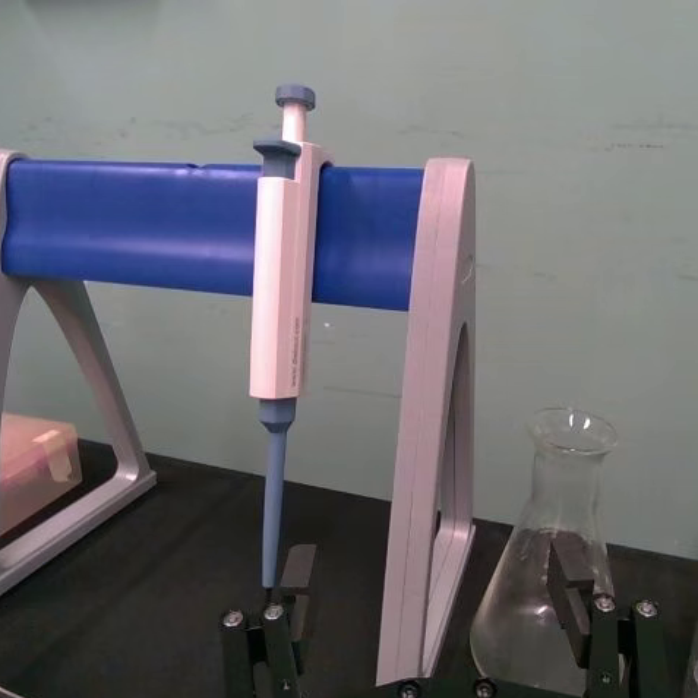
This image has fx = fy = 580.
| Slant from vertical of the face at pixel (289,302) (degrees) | 7 |
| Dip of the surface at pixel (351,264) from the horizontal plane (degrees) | 76 |
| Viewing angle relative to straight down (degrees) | 70 |
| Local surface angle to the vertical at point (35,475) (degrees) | 1 |
